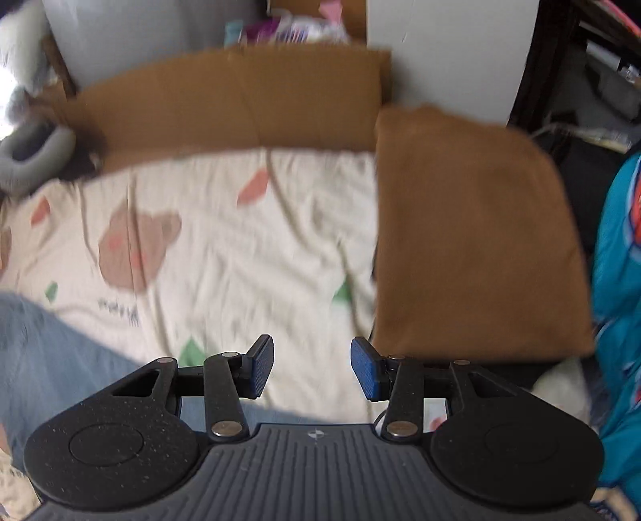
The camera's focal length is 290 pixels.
Prompt: Can you tell how far the folded brown garment located at x=473, y=241 is from the camera? Use mm. Digits only.
Response: 258

Prompt: Where along the depth axis is point x=166, y=437, counting from the camera? Use mm. Digits only.
Response: 49

Prompt: how about the bedsheet located at x=240, y=257, is it farther than 500 mm from the camera
(yes/no)
Response: No.

Prompt: What's the camera depth reading for point x=294, y=288? Use mm. Digits only.
Response: 367

Prompt: I'd like the distance from the camera to point x=116, y=148. Use mm. Digits only.
Response: 638

Prompt: how far away is the folded brown garment located at x=473, y=241 from the bedsheet located at x=240, y=257
Use mm. Digits only.
Response: 294

Prompt: Can you tell how far point x=158, y=218 is from the camera? Use mm. Digits only.
Response: 459

Prompt: Who's closer to the camera, point x=329, y=401 or point x=210, y=206?
Response: point x=329, y=401

